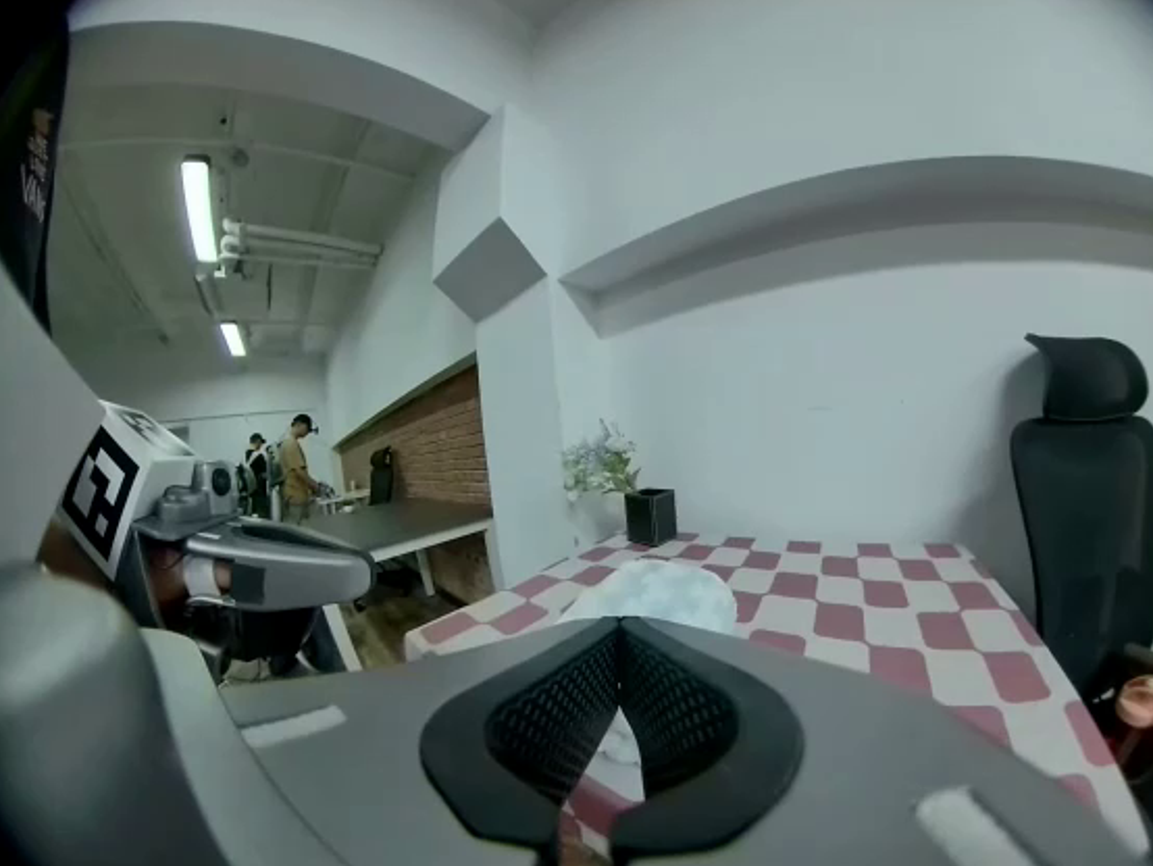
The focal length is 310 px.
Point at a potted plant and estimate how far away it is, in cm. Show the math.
Location: (600, 463)
Edges: (578, 444), (660, 541)
Size in the image = √((660 − 578)² + (541 − 444)²) = 127 px
Real size ≈ 28.6 cm
Depth = focal length × real size / size in the image = 310 × 28.6 / 127 = 69.8 cm
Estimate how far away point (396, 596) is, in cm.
207.3
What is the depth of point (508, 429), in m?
0.954
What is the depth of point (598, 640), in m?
0.091
